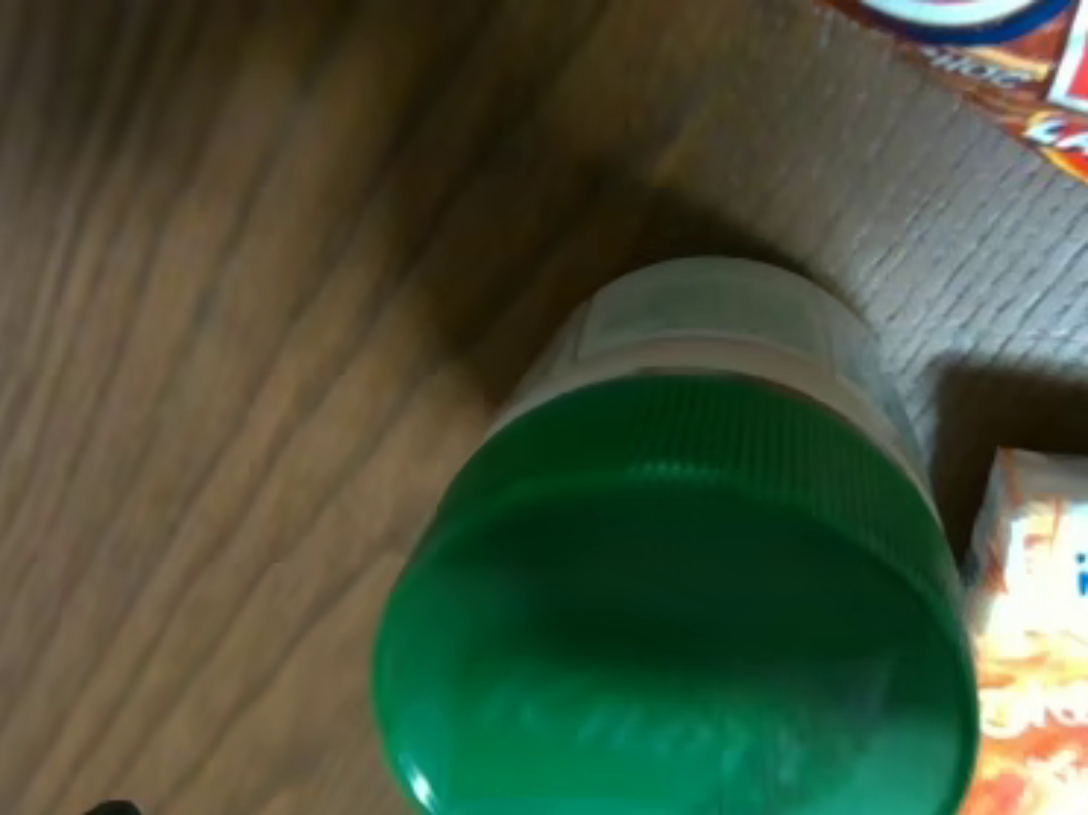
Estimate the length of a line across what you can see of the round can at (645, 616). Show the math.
Actual span: about 6.2 cm
Edges: (372, 685), (941, 543)
Span in pixels = sqrt((941 - 372)^2 + (685 - 543)^2) = 586 px
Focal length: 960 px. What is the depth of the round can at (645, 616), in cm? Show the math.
Depth = focal length * actual span / span in pixels = 960 * 6.2 / 586 = 10.2 cm
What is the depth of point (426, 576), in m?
0.097
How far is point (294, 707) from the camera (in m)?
0.225
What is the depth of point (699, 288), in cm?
13.7
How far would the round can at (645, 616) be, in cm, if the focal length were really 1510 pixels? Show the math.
Depth = focal length * actual span / span in pixels = 1510 * 6.2 / 586 = 16.0 cm
